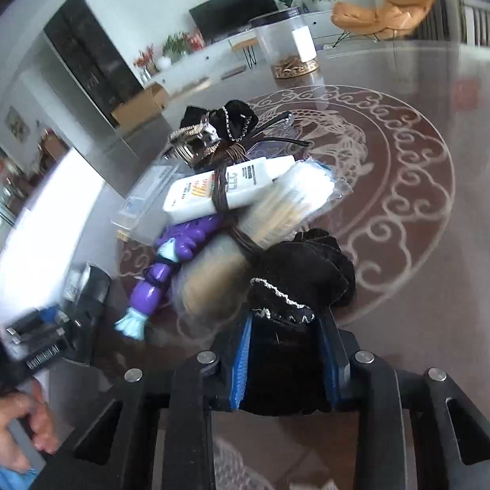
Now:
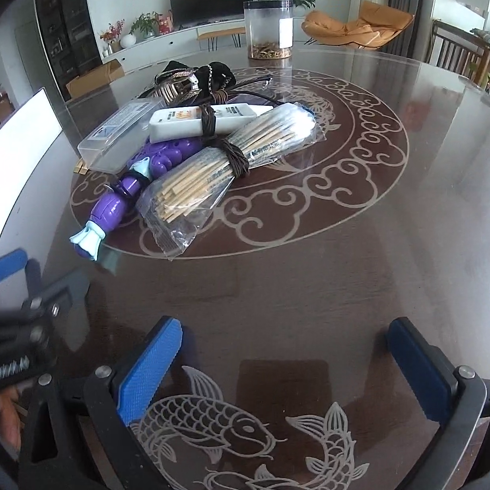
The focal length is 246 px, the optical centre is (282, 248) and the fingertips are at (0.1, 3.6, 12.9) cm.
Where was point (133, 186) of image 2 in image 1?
[163, 272]
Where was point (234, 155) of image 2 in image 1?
[244, 246]
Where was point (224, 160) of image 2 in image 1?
[236, 252]
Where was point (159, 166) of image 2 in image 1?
[183, 251]
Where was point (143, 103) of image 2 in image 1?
[164, 167]
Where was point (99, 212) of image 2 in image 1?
[137, 300]
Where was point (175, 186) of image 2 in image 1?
[194, 284]
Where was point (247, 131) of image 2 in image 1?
[257, 212]
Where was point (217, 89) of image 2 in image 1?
[237, 137]
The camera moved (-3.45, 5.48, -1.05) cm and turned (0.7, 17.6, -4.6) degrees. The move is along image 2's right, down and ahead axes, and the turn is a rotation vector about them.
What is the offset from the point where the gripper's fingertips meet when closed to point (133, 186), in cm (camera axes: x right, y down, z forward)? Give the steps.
Same point in image 1: (163, 272)
Lens distortion: too large to triangulate
Depth by eye ≈ 14.6 cm
Right of the camera ≈ -10.5 cm
Down from the camera ≈ -4.4 cm
From the fingertips = (right, down, depth) − fingertips = (-10.5, -4.4, 14.6) − (0.1, 3.6, 12.9) = (-10.6, -8.0, 1.7) cm
Between the fingers? no
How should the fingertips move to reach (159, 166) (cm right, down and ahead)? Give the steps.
Same point in image 1: (183, 251)
Lens distortion: too large to triangulate
Depth by eye ≈ 15.6 cm
Right of the camera ≈ -9.0 cm
Down from the camera ≈ -6.0 cm
From the fingertips = (right, down, depth) − fingertips = (-9.0, -6.0, 15.6) − (0.1, 3.6, 12.9) = (-9.1, -9.6, 2.7) cm
Between the fingers? no
